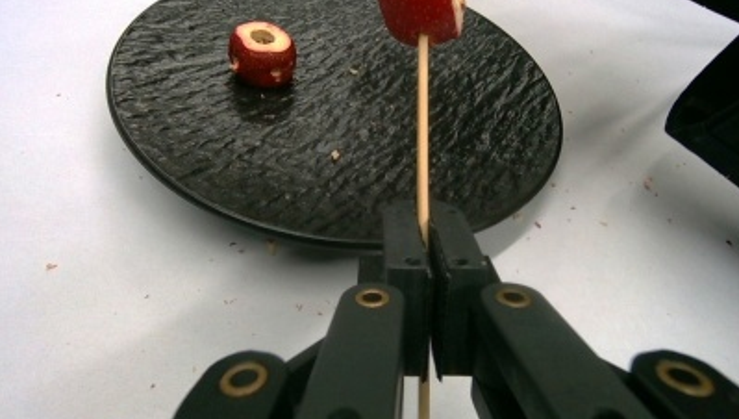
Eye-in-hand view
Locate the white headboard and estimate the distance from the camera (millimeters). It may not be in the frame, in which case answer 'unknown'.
unknown

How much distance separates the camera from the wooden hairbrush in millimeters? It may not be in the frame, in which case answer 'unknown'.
unknown

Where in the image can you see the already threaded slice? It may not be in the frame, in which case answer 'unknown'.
(421, 12)

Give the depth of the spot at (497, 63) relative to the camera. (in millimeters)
225 mm.

